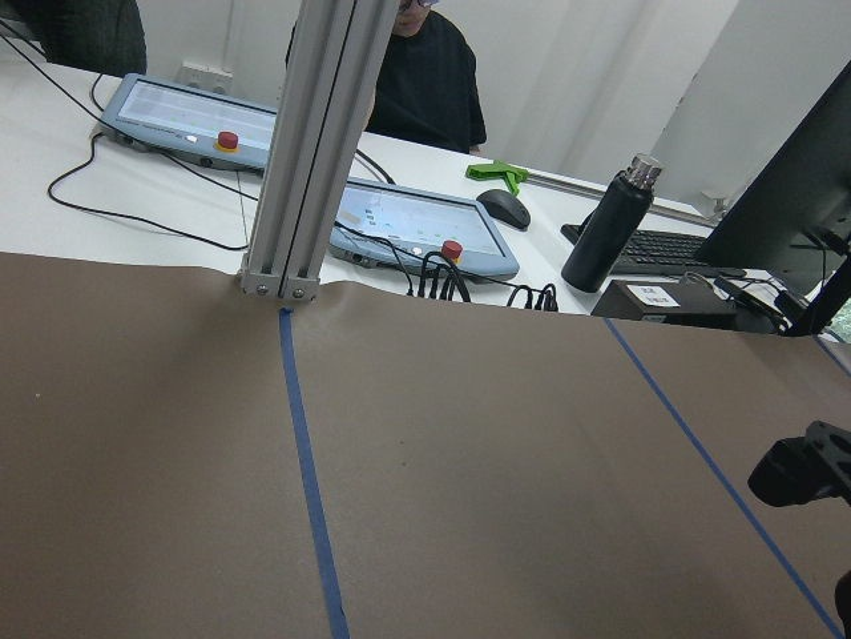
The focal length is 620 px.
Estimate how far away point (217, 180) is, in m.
0.907
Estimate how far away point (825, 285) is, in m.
1.012
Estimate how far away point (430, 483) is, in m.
0.458
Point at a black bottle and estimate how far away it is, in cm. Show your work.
Location: (607, 229)
Opposite edges: (573, 286), (652, 158)
Apparent size = √((652 - 573)² + (286 - 158)²) = 150 px
Actual size ≈ 23.1 cm
Depth = focal length × actual size / apparent size = 620 × 23.1 / 150 = 95.5 cm
